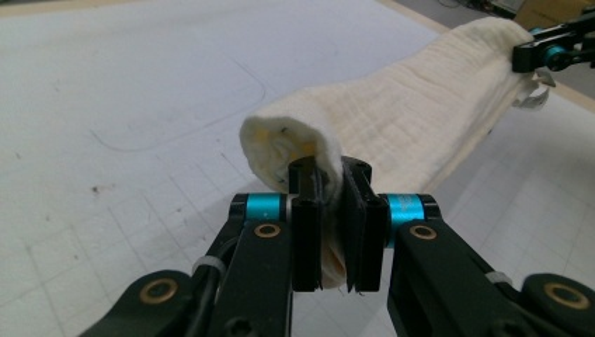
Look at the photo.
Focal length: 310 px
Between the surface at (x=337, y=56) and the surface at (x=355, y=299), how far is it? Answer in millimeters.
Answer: About 277 mm.
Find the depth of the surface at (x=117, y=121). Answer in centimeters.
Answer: That's 22.6 cm.
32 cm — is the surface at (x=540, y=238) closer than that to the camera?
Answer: yes
